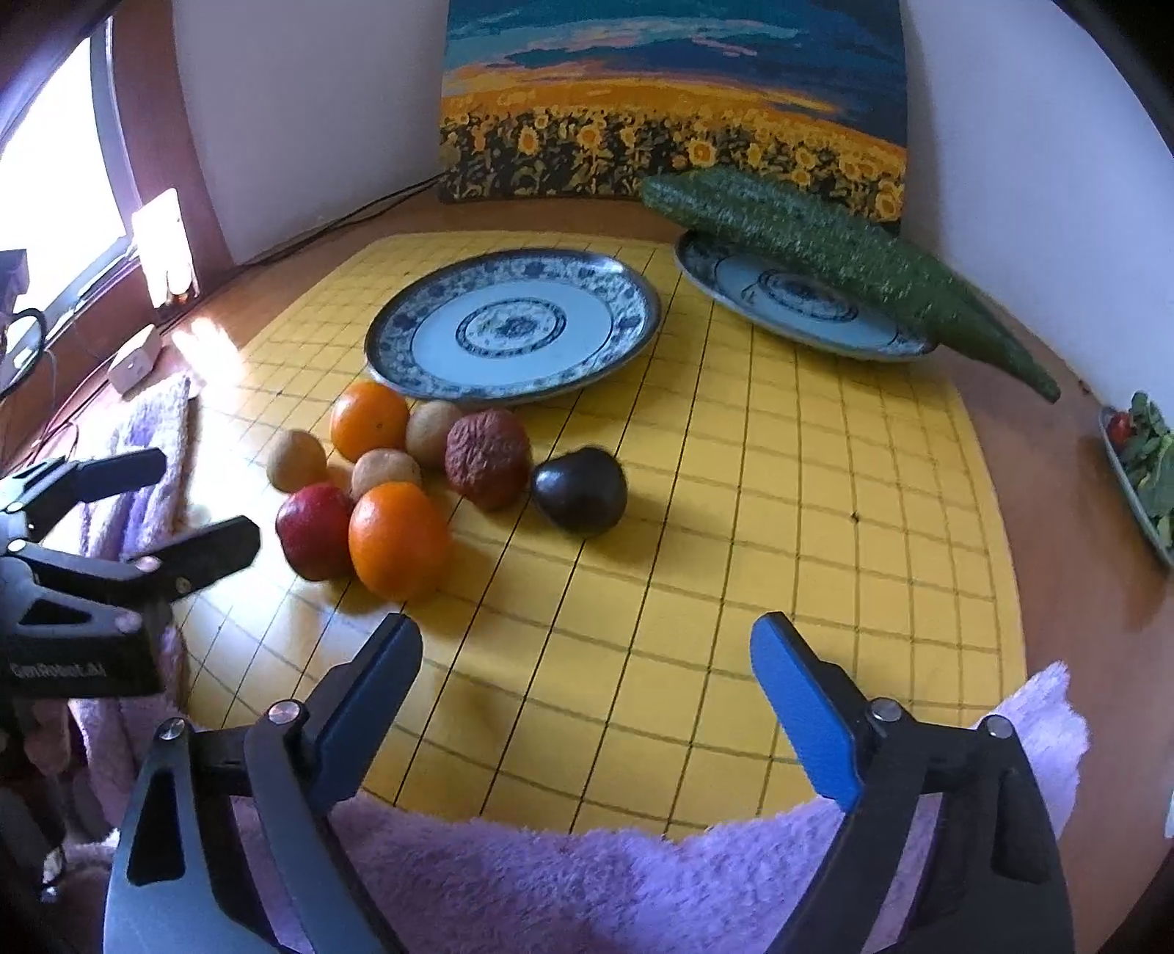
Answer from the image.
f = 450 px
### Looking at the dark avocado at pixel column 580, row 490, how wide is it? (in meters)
0.028 meters

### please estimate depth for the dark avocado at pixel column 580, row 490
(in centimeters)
13.1 centimeters

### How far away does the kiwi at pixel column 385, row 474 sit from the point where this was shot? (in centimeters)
13.7 centimeters

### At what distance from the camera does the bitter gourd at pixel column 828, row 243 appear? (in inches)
7.9 inches

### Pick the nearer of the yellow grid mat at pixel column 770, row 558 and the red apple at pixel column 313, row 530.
the red apple

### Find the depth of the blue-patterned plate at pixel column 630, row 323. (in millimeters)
209 millimeters

